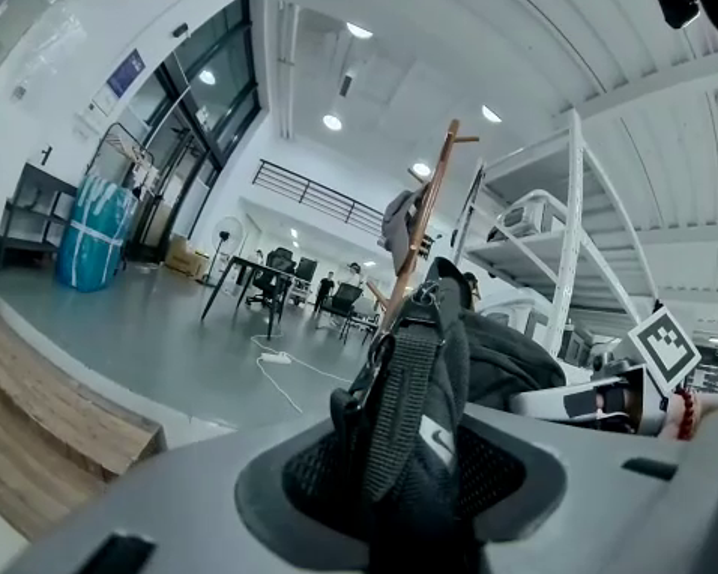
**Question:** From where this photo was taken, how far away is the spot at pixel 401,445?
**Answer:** 0.07 m

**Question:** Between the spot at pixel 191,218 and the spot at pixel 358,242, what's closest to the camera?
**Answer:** the spot at pixel 191,218

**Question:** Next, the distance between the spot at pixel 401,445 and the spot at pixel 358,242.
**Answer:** 6.18 m

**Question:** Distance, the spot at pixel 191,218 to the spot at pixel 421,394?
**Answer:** 5.69 m

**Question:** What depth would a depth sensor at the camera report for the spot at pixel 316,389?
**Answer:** 1.58 m

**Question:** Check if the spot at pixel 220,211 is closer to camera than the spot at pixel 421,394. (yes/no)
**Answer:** no

